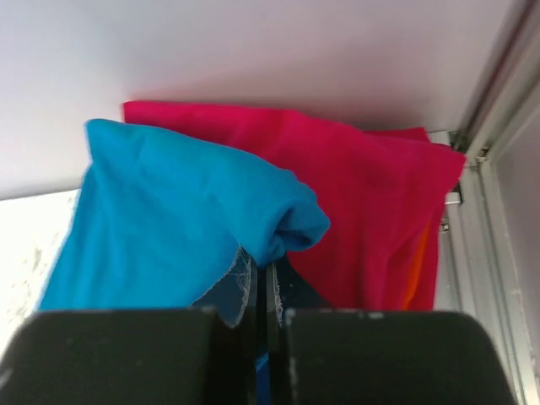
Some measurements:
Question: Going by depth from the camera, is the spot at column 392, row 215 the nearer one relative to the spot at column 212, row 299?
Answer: Nope

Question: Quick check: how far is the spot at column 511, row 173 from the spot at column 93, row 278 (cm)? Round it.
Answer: 30 cm

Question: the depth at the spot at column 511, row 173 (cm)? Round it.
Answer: 24 cm

